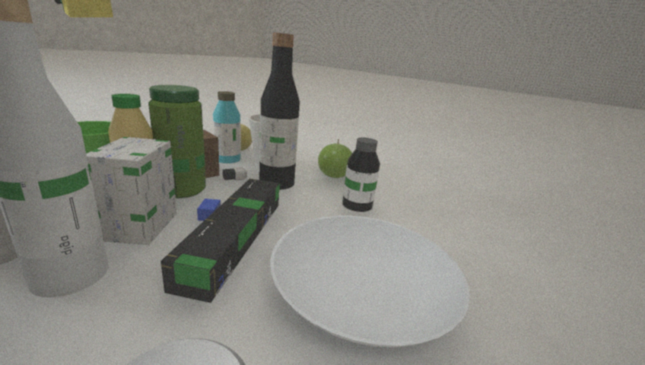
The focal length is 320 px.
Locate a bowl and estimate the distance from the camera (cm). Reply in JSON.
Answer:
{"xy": [370, 280], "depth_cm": 32.6}

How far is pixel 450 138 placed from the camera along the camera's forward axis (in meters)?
0.975

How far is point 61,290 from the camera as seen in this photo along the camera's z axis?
273 mm

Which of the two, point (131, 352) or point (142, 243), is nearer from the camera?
point (131, 352)

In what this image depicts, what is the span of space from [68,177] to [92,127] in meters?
0.255

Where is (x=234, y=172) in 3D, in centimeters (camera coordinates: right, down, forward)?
(-14.4, -1.6, 52.4)

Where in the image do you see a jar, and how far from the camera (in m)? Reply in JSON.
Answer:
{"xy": [182, 132], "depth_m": 0.419}

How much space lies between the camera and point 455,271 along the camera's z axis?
307 mm

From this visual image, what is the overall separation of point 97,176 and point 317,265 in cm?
23.9

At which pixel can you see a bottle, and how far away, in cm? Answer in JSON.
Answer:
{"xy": [361, 176], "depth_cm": 45.1}

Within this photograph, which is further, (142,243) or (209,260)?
(142,243)

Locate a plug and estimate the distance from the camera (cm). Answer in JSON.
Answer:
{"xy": [234, 173], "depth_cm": 52.5}

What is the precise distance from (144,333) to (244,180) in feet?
1.026

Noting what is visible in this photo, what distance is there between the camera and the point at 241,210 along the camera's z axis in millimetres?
368

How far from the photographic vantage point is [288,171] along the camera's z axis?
511 mm

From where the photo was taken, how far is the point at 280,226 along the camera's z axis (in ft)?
1.359

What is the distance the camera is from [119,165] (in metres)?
0.314

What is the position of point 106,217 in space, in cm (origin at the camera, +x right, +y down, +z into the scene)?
(-22.9, 3.7, 33.7)

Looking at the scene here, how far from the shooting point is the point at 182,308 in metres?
0.275

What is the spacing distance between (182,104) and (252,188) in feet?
0.457

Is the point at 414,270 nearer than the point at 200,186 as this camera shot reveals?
Yes
